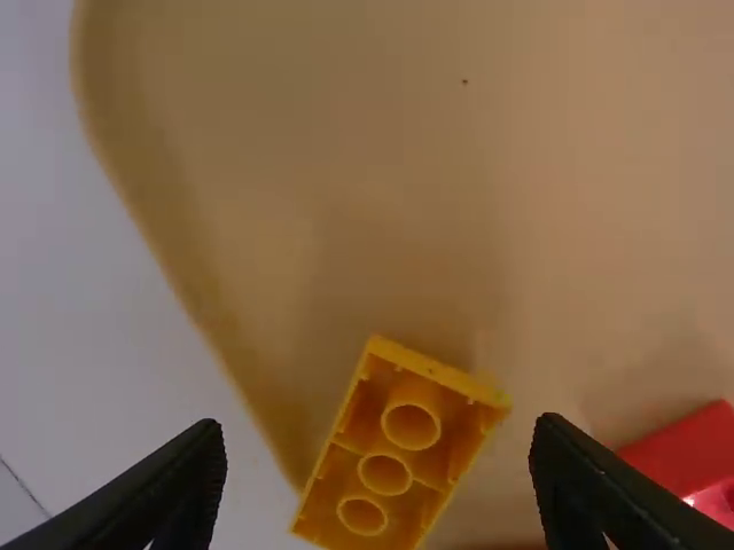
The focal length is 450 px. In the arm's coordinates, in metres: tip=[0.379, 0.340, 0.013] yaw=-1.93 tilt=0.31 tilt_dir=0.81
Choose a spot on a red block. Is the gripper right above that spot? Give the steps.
Red block: at (693, 458)
Spot straight below the gripper: (387, 423)
Gap right in the image: about 0.067 m
Gap up in the image: about -0.008 m
Image right, in the arm's axes = (cos(yaw), sin(yaw)) = (cos(-1.93), sin(-1.93)) = (-0.352, -0.936)
Image up, in the arm's axes = (-sin(yaw), cos(yaw)) = (0.936, -0.352)
Move = gap right * image right + gap up * image up = 0.067 * (-0.352, -0.936) + (-0.008) * (0.936, -0.352) = (-0.031, -0.060) m
Goal = tip + move = (0.379, 0.340) + (-0.031, -0.060) = (0.348, 0.280) m
Length of the move = sqrt((-0.031)^2 + (-0.060)^2) = 0.068 m
Lined up (within 0.02 m)? 0.068 >= 0.02, so no
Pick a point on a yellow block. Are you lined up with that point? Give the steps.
Yellow block: at (385, 453)
Spot straight below the gripper: (387, 423)
Gap right in the image: about 0.000 m
Gap up in the image: about -0.008 m
Image right, in the arm's axes = (cos(yaw), sin(yaw)) = (cos(-1.93), sin(-1.93)) = (-0.352, -0.936)
Image up, in the arm's axes = (-sin(yaw), cos(yaw)) = (0.936, -0.352)
Move = gap right * image right + gap up * image up = 0.000 * (-0.352, -0.936) + (-0.008) * (0.936, -0.352) = (-0.007, 0.003) m
Goal = tip + move = (0.379, 0.340) + (-0.007, 0.003) = (0.372, 0.343) m
Length of the move = sqrt((-0.007)^2 + 0.003^2) = 0.008 m
Lined up (within 0.02 m)? 0.008 < 0.02, so yes
